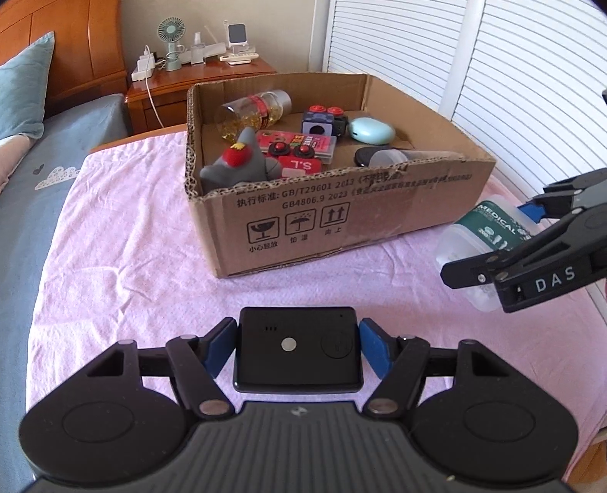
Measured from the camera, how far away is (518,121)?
41.9 centimetres

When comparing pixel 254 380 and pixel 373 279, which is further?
pixel 373 279

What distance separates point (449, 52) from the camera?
0.535 m

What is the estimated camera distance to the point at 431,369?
86 mm

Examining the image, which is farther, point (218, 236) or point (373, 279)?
point (373, 279)

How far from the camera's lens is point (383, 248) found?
23.5 centimetres

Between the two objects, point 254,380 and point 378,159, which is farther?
point 378,159

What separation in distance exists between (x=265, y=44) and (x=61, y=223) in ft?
3.839

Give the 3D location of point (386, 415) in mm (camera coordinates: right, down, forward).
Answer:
(19, 39, 56)

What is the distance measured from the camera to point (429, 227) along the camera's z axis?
0.256 meters

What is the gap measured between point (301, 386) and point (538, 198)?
0.223m

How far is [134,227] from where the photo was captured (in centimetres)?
23.1

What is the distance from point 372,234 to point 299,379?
0.132 metres

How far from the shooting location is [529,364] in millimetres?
166

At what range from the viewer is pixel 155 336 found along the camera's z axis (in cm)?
16.9

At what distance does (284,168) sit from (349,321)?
133mm

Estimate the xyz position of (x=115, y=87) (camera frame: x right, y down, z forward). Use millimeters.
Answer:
(-647, -559, 720)
